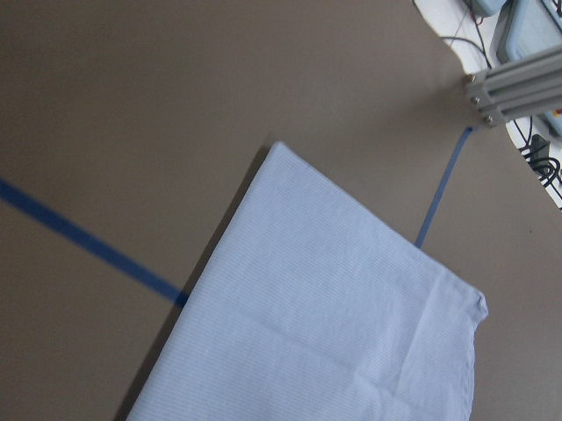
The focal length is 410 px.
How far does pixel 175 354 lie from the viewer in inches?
10.52

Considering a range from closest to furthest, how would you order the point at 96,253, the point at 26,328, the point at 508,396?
the point at 26,328 < the point at 96,253 < the point at 508,396

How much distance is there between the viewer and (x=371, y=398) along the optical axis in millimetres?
355

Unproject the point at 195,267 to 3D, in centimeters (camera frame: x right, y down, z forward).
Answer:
(-5.9, 3.8, 28.2)

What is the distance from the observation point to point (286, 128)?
0.335 metres

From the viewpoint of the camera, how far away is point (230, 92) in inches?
12.15

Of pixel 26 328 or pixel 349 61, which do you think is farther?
pixel 349 61

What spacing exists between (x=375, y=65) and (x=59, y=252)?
32.3 centimetres

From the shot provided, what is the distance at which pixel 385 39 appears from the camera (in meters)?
0.412

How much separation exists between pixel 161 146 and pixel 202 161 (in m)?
0.031

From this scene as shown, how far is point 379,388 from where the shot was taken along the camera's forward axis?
14.31 inches

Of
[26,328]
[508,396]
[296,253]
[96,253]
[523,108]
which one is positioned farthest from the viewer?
[508,396]

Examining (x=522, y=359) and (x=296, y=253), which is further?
(x=522, y=359)

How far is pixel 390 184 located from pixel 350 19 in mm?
162

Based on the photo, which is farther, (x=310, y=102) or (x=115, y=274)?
(x=310, y=102)

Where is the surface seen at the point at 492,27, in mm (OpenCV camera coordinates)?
(381, -336, 736)

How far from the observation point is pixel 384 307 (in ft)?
1.238

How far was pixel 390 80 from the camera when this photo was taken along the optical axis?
0.412 m

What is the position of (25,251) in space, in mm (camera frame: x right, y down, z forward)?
(-143, 22, 228)

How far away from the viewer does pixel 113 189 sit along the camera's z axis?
257 mm

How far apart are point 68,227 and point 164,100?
10.5cm

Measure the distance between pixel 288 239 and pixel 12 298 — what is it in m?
0.185

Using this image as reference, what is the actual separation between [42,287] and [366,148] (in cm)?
28.4
